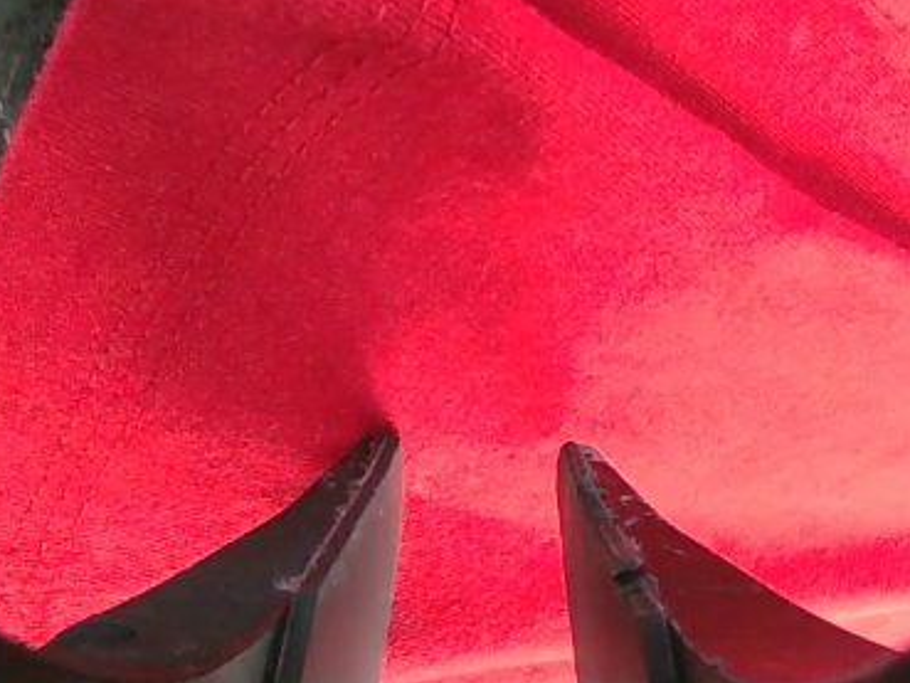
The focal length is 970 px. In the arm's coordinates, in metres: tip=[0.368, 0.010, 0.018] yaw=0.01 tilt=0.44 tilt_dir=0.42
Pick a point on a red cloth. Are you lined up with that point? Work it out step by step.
Red cloth: at (758, 119)
Going straight down, the gripper lands at: (453, 430)
Error right in the picture: about 0.045 m
Error up in the picture: about 0.048 m
Picture right, in the arm's axes = (cos(yaw), sin(yaw)) = (cos(0.01), sin(0.01)) = (1.000, 0.010)
Picture up, in the arm's axes = (-sin(yaw), cos(yaw)) = (-0.010, 1.000)
Move = error right * picture right + error up * picture up = 0.045 * (1.000, 0.010) + 0.048 * (-0.010, 1.000) = (0.045, 0.048) m
Goal = tip + move = (0.368, 0.010) + (0.045, 0.048) = (0.413, 0.058) m
Distance to move = sqrt(0.045^2 + 0.048^2) = 0.066 m
Lined up (within 0.02 m)? 0.066 >= 0.02, so no
